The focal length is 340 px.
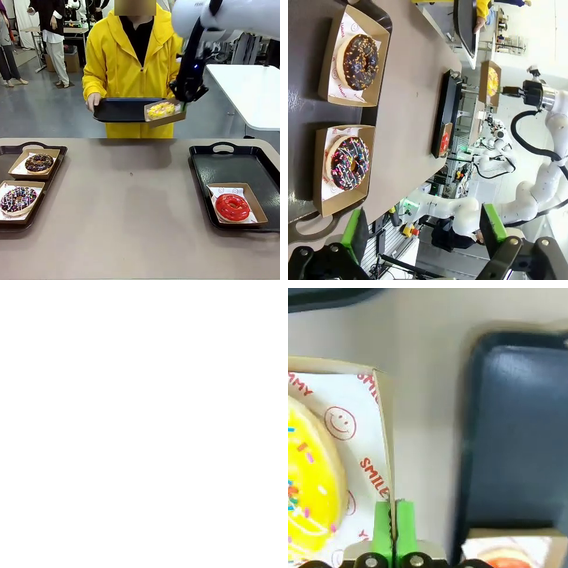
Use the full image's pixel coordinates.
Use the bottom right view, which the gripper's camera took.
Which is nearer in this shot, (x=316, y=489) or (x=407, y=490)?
(x=316, y=489)

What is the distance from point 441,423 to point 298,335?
0.183 meters

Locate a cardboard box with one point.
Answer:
[379,423]

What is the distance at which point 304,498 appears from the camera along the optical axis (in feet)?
0.485

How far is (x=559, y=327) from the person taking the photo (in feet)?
1.073

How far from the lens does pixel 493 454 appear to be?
37.8 centimetres

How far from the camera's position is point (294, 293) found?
0.311m

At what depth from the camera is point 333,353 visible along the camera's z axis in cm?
34.4

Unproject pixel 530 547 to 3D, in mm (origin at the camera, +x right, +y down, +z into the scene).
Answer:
(133, 150, 401)

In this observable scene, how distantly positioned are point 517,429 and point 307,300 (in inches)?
10.28

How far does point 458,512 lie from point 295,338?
27.4cm

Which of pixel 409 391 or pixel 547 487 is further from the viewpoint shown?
pixel 547 487

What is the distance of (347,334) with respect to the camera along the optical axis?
0.336m

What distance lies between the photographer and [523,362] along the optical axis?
1.111 ft

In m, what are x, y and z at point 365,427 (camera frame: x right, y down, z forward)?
(-0.028, 0.000, 0.148)

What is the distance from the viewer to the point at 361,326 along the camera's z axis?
332 millimetres

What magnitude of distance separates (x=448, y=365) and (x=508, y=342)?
0.066 meters

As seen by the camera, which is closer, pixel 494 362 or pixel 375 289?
pixel 375 289
